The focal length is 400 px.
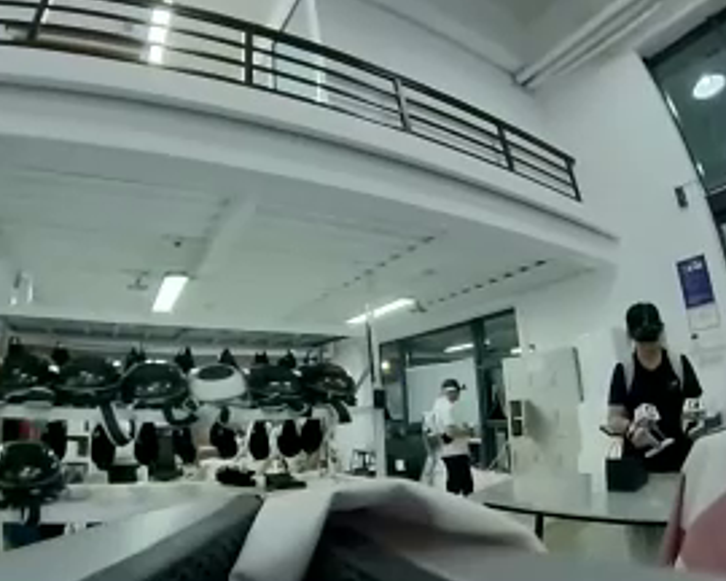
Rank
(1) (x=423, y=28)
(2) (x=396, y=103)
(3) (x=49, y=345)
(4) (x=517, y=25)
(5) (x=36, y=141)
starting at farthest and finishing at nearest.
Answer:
(4) (x=517, y=25) > (1) (x=423, y=28) > (2) (x=396, y=103) > (3) (x=49, y=345) > (5) (x=36, y=141)

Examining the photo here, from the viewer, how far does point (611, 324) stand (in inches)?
167.36

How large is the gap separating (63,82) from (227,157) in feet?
2.859

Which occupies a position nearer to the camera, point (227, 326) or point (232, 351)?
point (227, 326)

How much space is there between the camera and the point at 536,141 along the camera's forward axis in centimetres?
423.6

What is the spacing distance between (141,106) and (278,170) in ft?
2.516

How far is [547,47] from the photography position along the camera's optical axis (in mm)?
4651

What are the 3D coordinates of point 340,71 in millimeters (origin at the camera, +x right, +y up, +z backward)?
(-117, 1676, -2929)

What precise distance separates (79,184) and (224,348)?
1434 mm

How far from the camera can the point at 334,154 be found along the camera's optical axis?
89.75 inches

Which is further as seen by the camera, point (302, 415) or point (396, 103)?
point (396, 103)

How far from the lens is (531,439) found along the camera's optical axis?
14.130 ft

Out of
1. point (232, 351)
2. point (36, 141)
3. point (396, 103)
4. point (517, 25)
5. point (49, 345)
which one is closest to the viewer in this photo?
point (36, 141)

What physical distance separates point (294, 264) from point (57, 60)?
2.859m

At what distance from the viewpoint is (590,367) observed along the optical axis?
4074 mm

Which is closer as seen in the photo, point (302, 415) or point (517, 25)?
point (302, 415)

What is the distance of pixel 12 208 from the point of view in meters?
2.202

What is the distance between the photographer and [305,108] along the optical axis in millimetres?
2118

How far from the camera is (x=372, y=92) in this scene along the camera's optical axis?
304.2 cm

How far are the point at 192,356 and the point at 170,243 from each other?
1336mm

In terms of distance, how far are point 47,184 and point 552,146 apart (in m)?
4.859

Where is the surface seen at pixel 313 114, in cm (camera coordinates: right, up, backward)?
(-24.4, 97.3, -214.2)

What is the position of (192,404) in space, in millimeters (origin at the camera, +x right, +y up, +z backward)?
(-709, -495, -1585)
